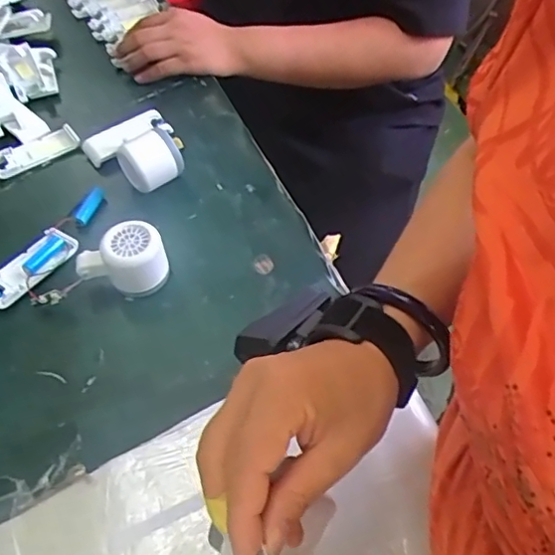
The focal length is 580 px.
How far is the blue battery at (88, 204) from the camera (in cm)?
64.5
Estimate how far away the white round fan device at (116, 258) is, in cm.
57.1
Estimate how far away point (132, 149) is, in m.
0.658
